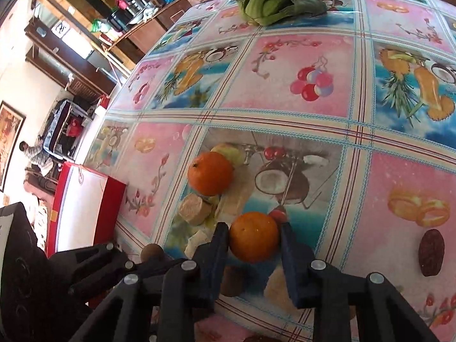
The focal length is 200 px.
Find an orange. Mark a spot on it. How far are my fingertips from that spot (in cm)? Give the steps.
Where the fingertips would meet: at (255, 231), depth ≈ 12.9 cm
Orange: at (254, 232), depth ≈ 10.9 cm
Ahead = object depth − fingertip depth = 10.9 − 12.9 = -2.0 cm
Right of the fingertips ≈ 0.0 cm
Down from the fingertips ≈ -0.5 cm
Straight-line distance = √(ahead² + right² + down²) = √((-2.0)² + 0.0² + (-0.5)²) = 2.1 cm
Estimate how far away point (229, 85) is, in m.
0.198
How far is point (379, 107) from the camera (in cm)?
12.8
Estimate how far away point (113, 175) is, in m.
0.235
